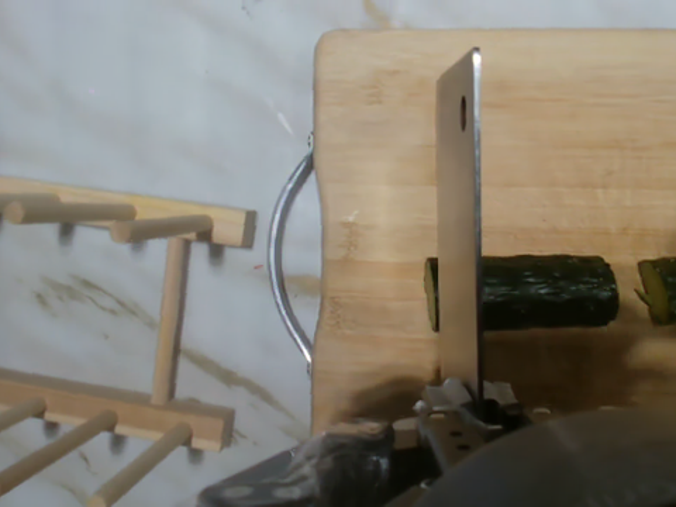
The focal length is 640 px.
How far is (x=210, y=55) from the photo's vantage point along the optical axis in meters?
0.355

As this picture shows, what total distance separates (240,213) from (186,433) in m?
0.121

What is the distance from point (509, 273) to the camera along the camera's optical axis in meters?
0.293

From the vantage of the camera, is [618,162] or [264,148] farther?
[264,148]

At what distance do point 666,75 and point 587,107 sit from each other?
1.57 inches

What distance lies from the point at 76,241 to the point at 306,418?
16.5cm

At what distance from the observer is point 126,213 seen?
0.334 metres

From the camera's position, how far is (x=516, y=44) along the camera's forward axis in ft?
1.035

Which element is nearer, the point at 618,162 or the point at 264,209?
the point at 618,162

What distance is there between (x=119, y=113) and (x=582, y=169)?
0.252 meters

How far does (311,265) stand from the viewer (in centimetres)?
35.4

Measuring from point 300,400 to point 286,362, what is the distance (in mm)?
23

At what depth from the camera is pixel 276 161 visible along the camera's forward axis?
1.159 ft

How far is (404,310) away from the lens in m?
0.331

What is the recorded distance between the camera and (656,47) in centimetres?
30.8

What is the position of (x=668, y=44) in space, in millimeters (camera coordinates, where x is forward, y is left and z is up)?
(308, -161, 102)

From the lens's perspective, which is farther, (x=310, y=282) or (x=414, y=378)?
(x=310, y=282)

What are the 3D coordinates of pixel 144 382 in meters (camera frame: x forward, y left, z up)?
(0.370, 0.111, -0.074)

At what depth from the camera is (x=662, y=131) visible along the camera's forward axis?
1.018 ft

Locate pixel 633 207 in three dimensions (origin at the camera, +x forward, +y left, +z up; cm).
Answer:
(31.4, -14.7, 2.3)

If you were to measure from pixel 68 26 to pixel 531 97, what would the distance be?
25.6cm
